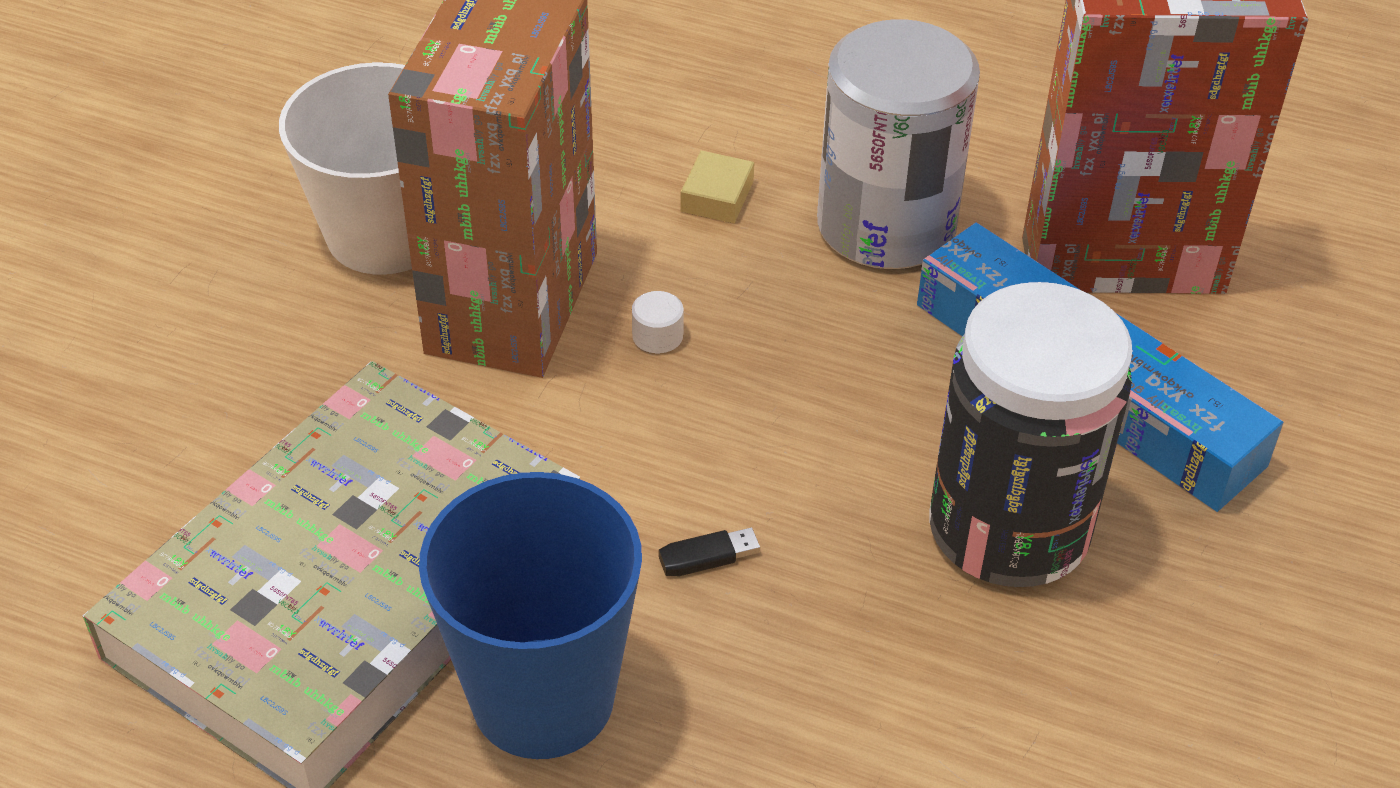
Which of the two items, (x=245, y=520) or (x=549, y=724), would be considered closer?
(x=549, y=724)

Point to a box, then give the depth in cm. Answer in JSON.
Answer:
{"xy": [498, 177], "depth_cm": 85.1}

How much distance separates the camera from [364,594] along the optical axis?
2.665 ft

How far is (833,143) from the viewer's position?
3.139 feet

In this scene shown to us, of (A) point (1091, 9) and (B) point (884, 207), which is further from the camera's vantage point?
(B) point (884, 207)

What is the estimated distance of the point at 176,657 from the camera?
2.590ft

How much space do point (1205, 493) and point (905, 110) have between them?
22.9 centimetres

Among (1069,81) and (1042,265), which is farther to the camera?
(1042,265)

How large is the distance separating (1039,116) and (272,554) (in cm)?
50.8

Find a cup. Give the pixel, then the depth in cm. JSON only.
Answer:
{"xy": [350, 141], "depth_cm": 100.3}

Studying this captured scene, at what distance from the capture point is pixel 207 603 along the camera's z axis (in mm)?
808

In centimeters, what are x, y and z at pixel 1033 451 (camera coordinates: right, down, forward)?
(13.6, 2.4, 78.5)

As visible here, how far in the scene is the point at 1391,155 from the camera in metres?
1.06

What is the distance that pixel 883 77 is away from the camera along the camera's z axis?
929 millimetres

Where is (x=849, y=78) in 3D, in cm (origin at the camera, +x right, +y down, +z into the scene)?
(7.2, -15.3, 92.8)

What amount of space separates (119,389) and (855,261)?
0.37 metres

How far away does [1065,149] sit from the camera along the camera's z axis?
0.92m

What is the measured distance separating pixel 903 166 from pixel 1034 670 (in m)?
0.26

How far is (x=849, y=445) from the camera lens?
0.92 metres
